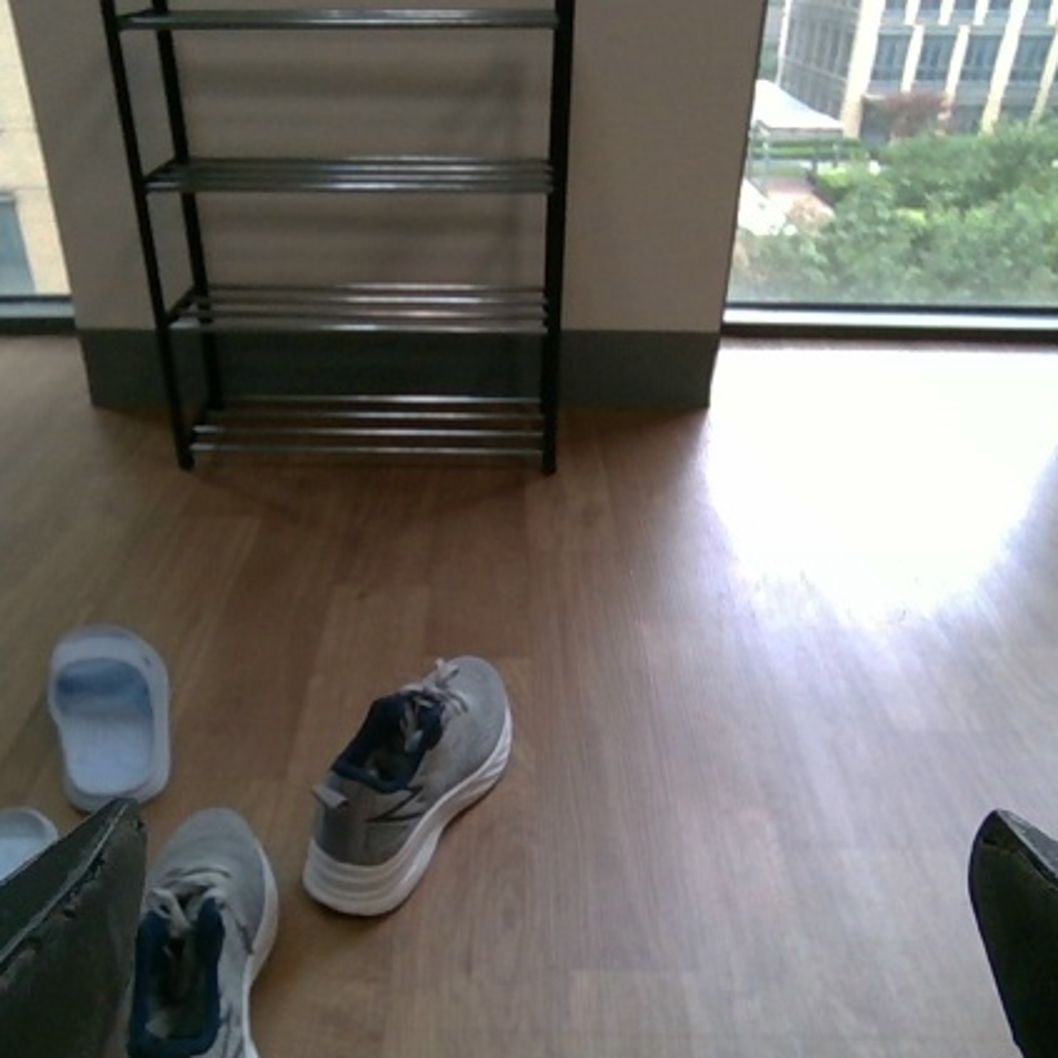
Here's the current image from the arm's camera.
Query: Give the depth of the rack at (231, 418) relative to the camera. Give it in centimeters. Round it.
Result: 145 centimeters
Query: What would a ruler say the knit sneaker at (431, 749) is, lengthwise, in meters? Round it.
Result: 0.23 meters
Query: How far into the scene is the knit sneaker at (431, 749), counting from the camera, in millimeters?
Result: 712 millimeters
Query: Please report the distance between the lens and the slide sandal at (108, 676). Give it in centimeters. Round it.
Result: 85 centimeters
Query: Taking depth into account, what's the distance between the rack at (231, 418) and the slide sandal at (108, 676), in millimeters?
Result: 691 millimeters
